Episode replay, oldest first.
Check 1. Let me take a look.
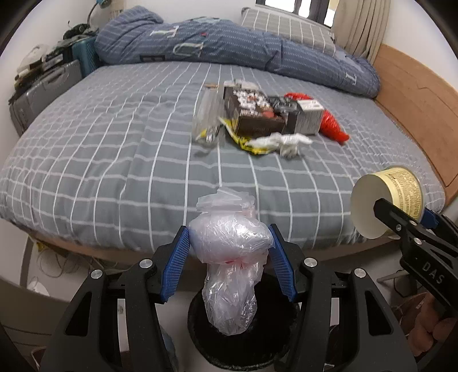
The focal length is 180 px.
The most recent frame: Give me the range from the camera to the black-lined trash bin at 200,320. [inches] 13.8 inches
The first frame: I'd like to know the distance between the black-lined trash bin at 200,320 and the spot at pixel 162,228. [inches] 12.5 inches
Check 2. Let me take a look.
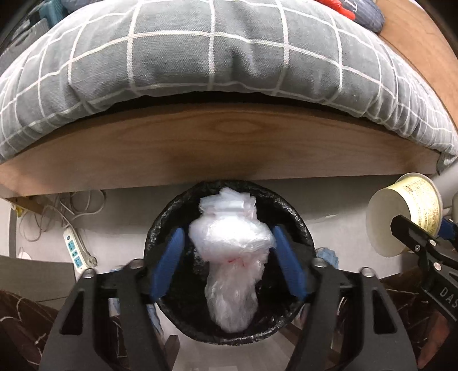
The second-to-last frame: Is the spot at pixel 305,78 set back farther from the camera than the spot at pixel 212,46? Yes
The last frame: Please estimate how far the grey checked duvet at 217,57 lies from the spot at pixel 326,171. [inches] 11.7 inches
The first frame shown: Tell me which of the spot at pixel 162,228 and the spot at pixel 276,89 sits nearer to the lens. The spot at pixel 162,228
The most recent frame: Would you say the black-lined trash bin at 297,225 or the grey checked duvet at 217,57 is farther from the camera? The black-lined trash bin
